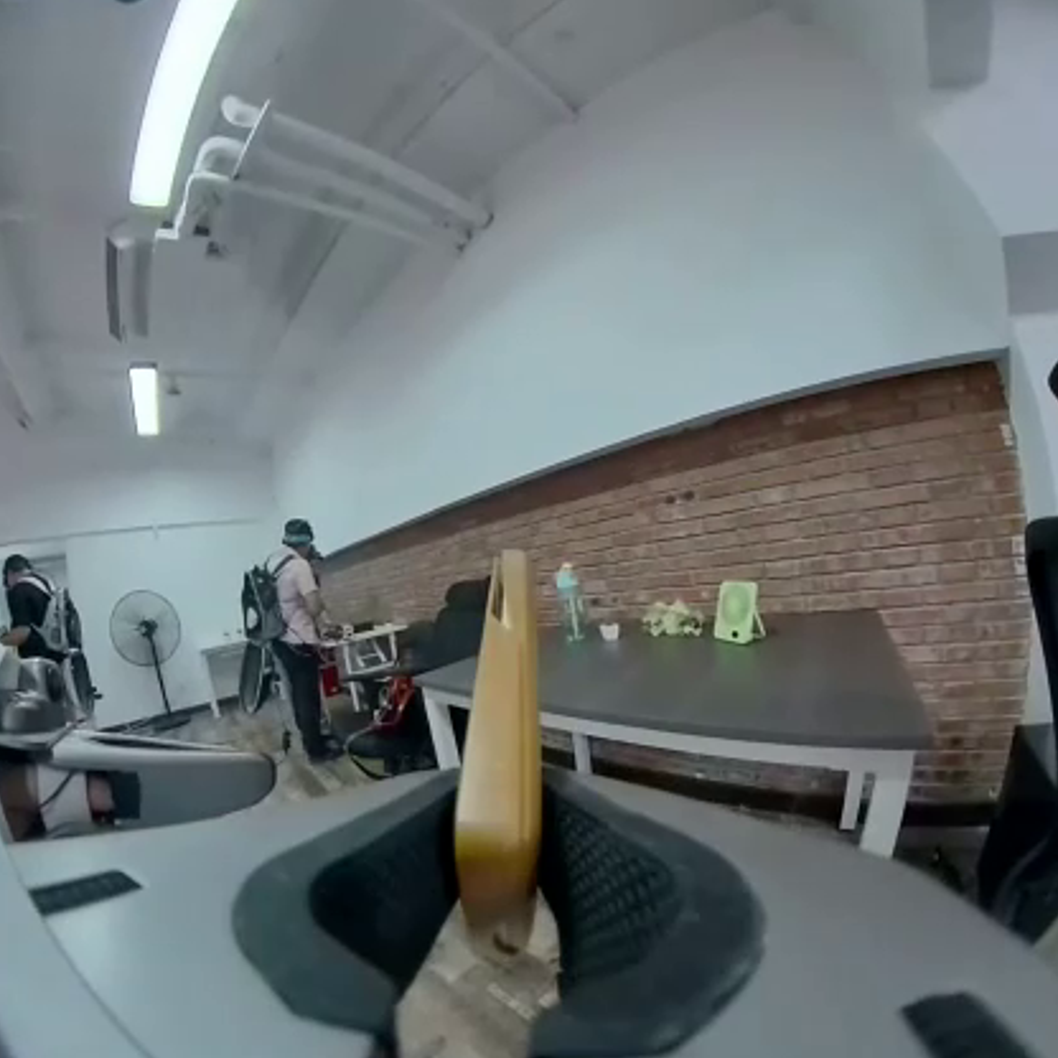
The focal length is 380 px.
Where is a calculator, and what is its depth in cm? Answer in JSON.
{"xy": [499, 736], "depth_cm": 9.4}
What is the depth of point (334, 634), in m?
2.421
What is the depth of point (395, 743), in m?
1.447
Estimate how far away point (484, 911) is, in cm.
8.0
